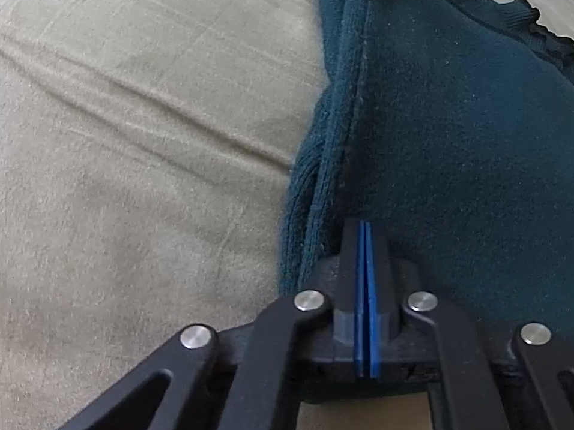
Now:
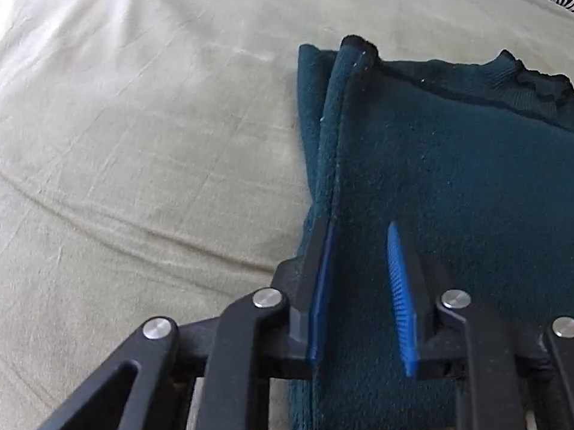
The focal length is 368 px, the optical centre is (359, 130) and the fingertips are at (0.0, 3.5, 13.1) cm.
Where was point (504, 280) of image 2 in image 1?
[526, 213]
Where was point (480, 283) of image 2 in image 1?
[505, 210]
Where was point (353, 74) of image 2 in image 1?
out of view
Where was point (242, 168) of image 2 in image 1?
[247, 31]
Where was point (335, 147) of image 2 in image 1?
[363, 23]
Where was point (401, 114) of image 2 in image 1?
[426, 15]
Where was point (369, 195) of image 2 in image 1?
[396, 85]
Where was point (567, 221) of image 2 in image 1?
out of view
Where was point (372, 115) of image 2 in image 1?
[398, 7]
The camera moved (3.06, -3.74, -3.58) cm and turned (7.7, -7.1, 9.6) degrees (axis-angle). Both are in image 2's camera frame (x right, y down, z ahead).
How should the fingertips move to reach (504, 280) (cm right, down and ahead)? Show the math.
In image 1: (526, 213)
Lens distortion: significant, but it mostly cancels in the depth
With the camera's turn undone = (526, 213) rotated by (-7.7, 7.1, -9.6) degrees = (610, 238)
Shift in x = 610 − 504 = 106 px
Pixels from centre = 610 − 359 = 251 px
Depth = (focal length × move right − pixels from centre × move ahead) / shift = (368 × 3.06 − 251 × (-3.58)) / 106 = (1126.08 − (-898.58)) / 106 = 2024.66 / 106 = 19.1 cm
Right of the camera ≈ 8.6 cm
Down from the camera ≈ 8.8 cm
From the fingertips = (right, down, depth) − fingertips = (8.6, 8.8, 19.1) − (0.0, 3.5, 13.1) = (8.6, 5.3, 6.0) cm
Would closing now pinch that exact spot? no
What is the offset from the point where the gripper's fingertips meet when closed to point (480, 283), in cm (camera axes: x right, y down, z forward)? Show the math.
In image 1: (505, 210)
Lens distortion: significant, but it mostly cancels in the depth
With the camera's turn undone = (505, 210) rotated by (-7.7, 7.1, -9.6) degrees = (584, 238)
Shift in x = 584 − 480 = 104 px
Pixels from centre = 584 − 359 = 225 px
Depth = (focal length × move right − pixels from centre × move ahead) / shift = (368 × 3.06 − 225 × (-3.58)) / 104 = (1126.08 − (-805.5)) / 104 = 1931.58 / 104 = 18.6 cm
Right of the camera ≈ 6.8 cm
Down from the camera ≈ 8.7 cm
From the fingertips = (right, down, depth) − fingertips = (6.8, 8.7, 18.6) − (0.0, 3.5, 13.1) = (6.8, 5.2, 5.5) cm
Would closing now pinch that exact spot? no
